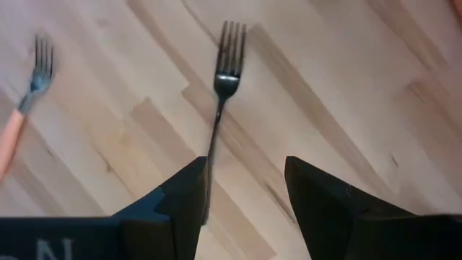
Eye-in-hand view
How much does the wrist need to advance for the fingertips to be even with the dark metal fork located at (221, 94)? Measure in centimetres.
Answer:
13.1 centimetres.
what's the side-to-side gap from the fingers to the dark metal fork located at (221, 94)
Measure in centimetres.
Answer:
Left 1.9 centimetres.
